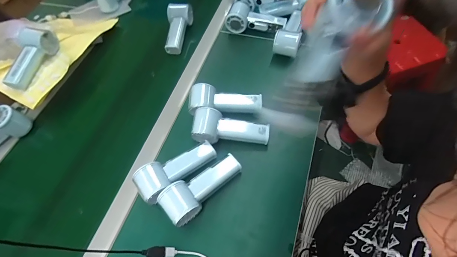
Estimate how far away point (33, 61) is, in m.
0.527
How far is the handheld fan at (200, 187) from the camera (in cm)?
42.4
